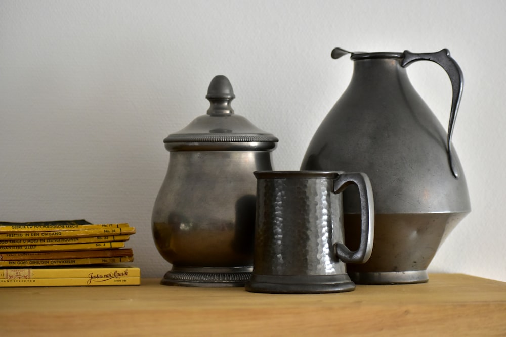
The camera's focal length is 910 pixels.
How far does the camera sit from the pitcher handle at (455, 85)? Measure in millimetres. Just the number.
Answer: 987
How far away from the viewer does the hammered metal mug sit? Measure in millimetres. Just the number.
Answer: 896
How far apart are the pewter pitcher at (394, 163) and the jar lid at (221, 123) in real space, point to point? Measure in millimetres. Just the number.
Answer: 189
